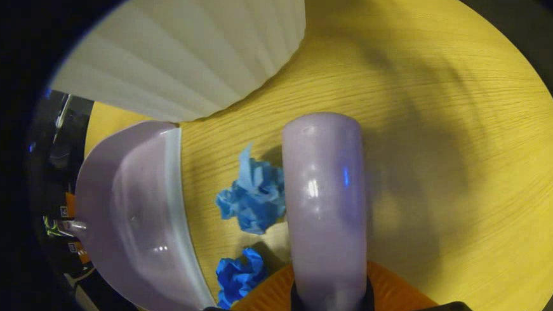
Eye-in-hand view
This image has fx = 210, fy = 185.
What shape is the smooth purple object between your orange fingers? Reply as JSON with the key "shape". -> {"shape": "cylinder"}
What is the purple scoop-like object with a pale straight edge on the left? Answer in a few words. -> A dustpan
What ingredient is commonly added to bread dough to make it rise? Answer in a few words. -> Yeast
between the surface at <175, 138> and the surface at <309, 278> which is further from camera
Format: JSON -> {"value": "surface at <175, 138>"}
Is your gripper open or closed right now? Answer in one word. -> Closed
